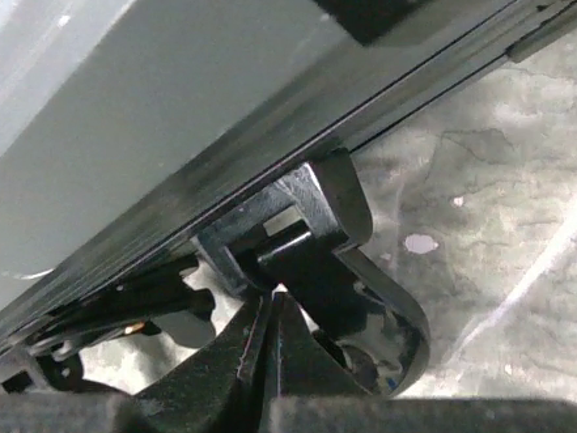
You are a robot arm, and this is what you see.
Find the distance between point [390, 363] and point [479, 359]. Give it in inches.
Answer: about 1.0 inches
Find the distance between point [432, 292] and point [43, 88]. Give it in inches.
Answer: about 4.6 inches
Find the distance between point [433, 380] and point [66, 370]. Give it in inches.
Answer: about 4.5 inches
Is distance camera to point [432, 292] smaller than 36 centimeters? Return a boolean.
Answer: true
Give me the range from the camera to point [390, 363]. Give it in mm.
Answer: about 136 millimeters
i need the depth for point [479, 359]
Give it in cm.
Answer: about 14.5 centimeters
